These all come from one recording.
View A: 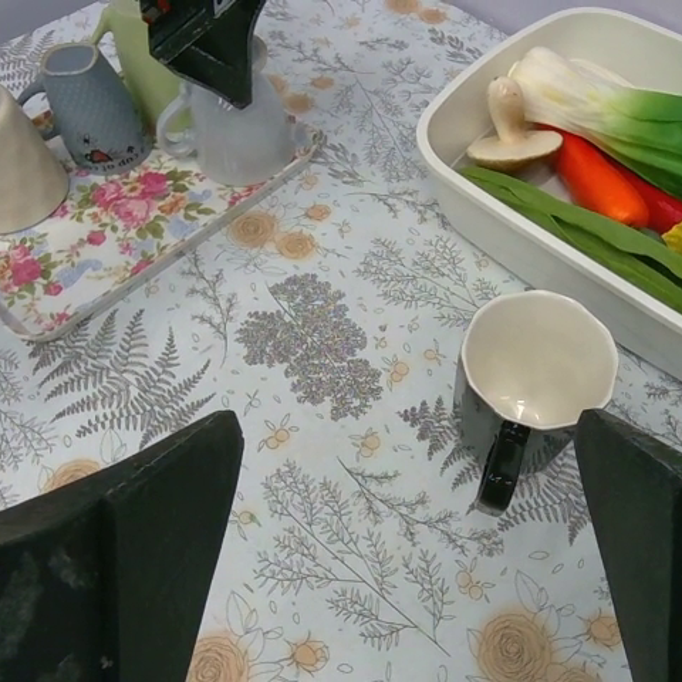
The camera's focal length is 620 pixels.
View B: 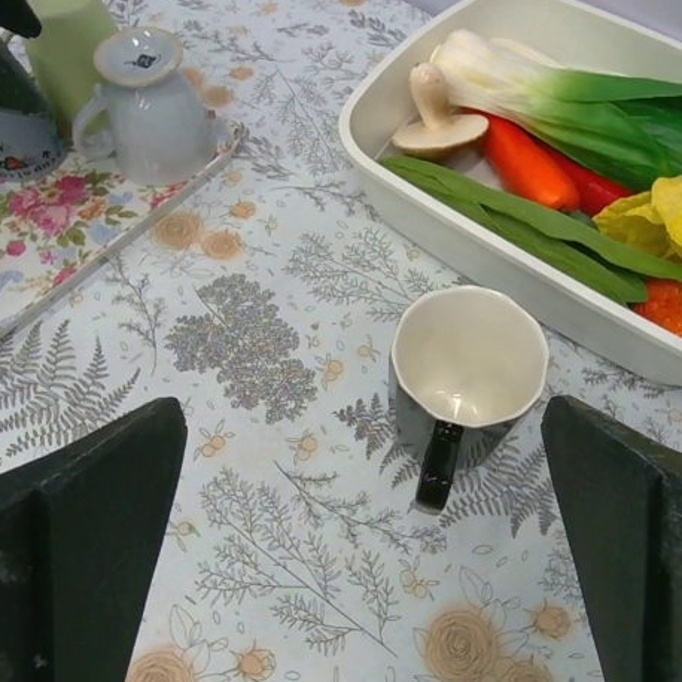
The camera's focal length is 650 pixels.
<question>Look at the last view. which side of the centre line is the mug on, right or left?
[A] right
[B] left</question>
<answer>[B] left</answer>
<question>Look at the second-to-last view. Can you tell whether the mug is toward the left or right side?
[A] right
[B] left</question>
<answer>[A] right</answer>
